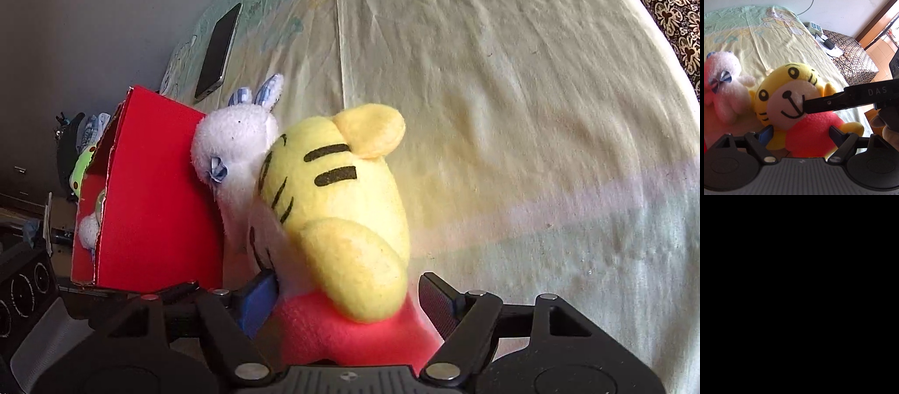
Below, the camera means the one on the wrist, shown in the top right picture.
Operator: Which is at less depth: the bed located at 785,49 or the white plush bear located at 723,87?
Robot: white plush bear
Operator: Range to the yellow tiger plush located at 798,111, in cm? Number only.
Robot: 13.9
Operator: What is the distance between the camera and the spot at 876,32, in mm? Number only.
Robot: 924
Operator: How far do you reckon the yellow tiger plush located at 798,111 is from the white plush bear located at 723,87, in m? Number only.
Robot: 0.116
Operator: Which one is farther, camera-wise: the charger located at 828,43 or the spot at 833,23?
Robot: spot at 833,23
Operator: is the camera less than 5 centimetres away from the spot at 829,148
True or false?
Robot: False.
